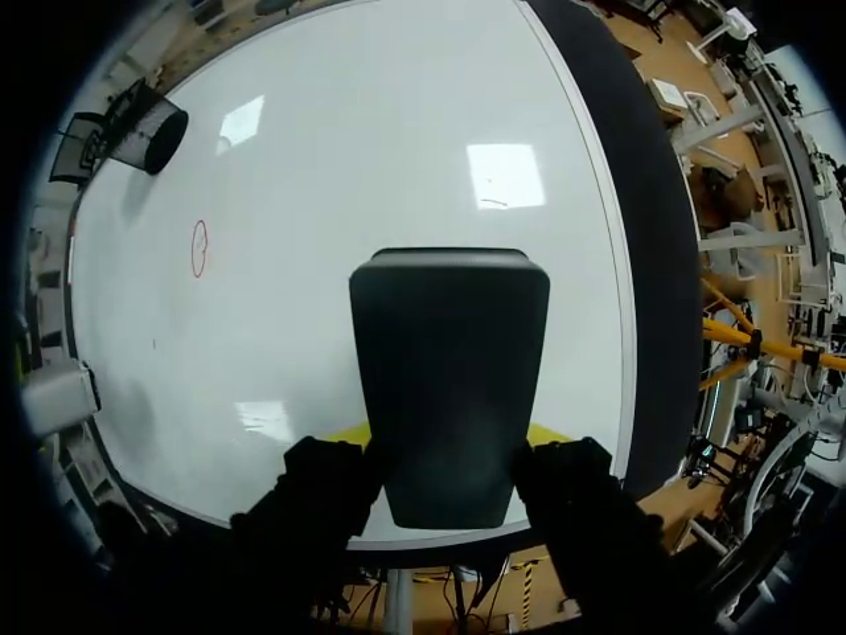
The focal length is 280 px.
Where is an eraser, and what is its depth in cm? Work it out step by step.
Pixel: (450, 384)
Endpoints: (362, 388), (536, 388)
Size in pixels = 536 - 362 = 174 px
Physical size ~ 4.9 cm
Distance = focal length * physical size / size in pixels = 280 * 4.9 / 174 = 7.9 cm
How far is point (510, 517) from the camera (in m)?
0.204
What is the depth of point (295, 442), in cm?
18.4
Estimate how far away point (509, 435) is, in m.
0.080
